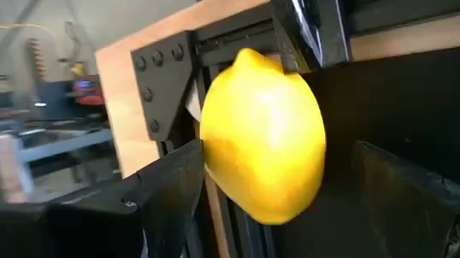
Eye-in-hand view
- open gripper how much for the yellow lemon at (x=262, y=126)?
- 6.2 centimetres
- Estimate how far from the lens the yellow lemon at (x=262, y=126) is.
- 10.2 centimetres
